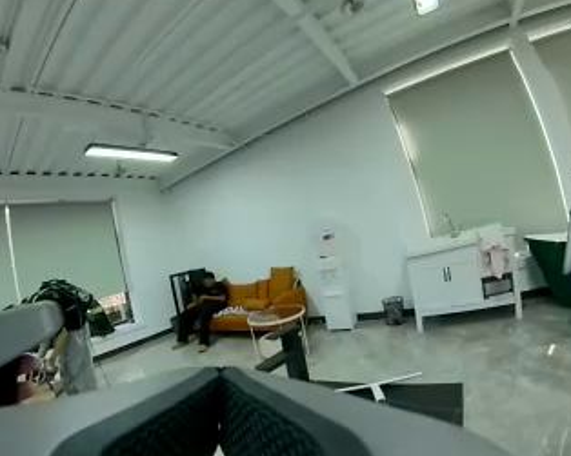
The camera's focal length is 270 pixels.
What's the camera-distance offset of the point at [360, 378] beyond the countertop near [437, 404]?
~1.41m
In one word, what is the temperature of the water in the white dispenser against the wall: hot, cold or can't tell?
Unknown
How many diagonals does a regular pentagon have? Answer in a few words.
Five diagonals
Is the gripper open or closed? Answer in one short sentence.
The gripper looks closed, or very nearly so, with its two dark textured pads meeting.
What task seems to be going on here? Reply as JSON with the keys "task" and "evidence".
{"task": "unclear", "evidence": "The gripper isn't visibly holding or reaching for anything; the view just shows a room with furniture and a seated person."}
ok so the point at [317, 213] and the point at [53, 326], which one is further away from the camera in this shot
the point at [317, 213]
How much farther into the scene does the point at [224, 155] lie than the point at [353, 224]?
~0.78m
